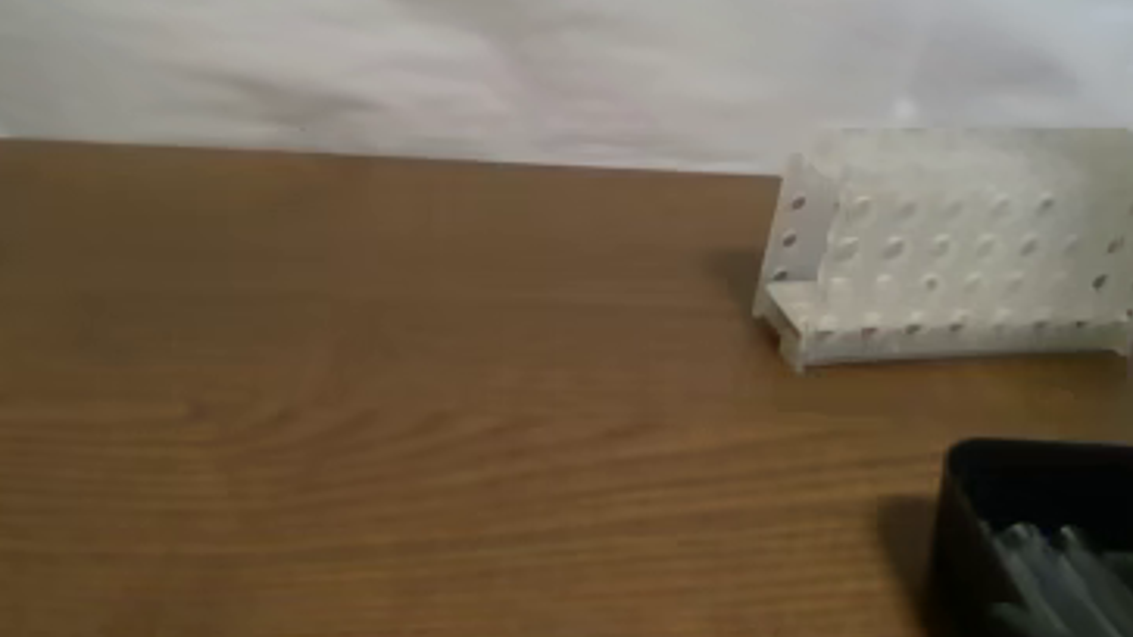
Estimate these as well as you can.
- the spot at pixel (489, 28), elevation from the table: 83 mm
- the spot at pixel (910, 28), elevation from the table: 97 mm
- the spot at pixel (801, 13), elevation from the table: 103 mm
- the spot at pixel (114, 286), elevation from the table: 0 mm
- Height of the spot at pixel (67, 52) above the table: 56 mm
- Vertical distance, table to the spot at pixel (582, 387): 0 mm
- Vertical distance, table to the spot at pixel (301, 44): 68 mm
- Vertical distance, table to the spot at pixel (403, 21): 85 mm
